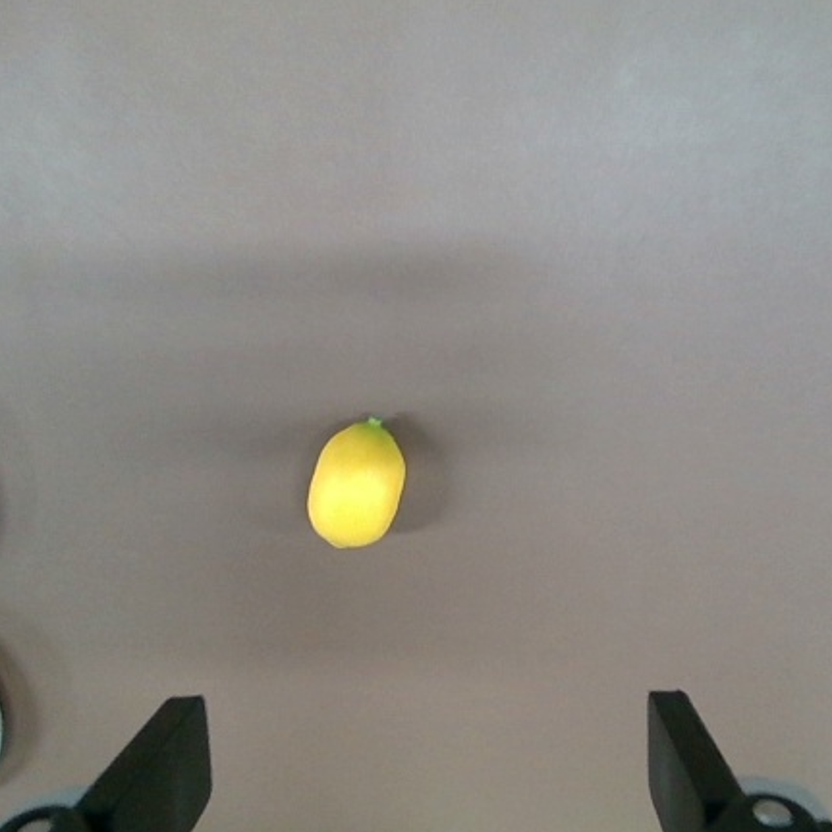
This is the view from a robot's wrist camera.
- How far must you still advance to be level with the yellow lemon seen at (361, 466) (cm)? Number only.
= 31.7
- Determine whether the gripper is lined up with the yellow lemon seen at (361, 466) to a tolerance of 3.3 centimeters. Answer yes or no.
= no
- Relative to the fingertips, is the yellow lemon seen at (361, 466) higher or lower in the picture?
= higher
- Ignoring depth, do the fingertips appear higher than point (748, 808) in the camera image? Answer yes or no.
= yes
